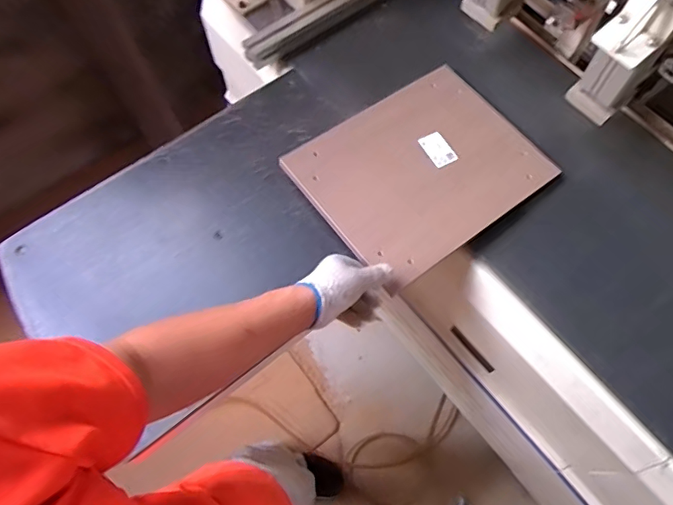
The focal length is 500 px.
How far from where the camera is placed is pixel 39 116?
149.0 centimetres

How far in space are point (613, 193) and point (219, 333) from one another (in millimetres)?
650

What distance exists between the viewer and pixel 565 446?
93.9 cm

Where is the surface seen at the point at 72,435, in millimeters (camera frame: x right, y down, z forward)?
(-144, 100, 275)

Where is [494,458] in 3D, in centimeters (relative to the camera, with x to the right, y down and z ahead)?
(44.3, 57.6, 140.8)

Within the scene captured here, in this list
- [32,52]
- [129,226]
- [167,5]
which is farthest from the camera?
[167,5]

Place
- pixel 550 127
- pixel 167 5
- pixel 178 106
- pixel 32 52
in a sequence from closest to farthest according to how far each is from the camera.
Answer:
pixel 550 127, pixel 32 52, pixel 167 5, pixel 178 106

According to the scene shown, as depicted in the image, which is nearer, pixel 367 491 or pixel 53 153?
pixel 367 491

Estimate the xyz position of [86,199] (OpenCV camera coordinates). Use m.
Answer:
(-0.396, -0.084, 0.798)

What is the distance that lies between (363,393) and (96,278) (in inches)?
37.02

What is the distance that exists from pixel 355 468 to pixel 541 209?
0.962 metres

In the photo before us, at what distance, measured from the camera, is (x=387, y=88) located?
897 millimetres

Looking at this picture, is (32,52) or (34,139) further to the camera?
(34,139)

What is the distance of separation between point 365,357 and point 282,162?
2.952 ft

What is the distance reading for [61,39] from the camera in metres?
1.340

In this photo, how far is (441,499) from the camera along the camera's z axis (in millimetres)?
1382

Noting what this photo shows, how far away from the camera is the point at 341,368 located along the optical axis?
1.528m

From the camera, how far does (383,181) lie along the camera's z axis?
0.796 m

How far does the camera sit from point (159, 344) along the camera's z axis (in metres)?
0.500

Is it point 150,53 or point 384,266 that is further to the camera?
point 150,53

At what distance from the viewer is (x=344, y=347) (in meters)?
1.547

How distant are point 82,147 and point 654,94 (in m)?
1.739

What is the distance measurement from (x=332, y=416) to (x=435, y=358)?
0.456 metres
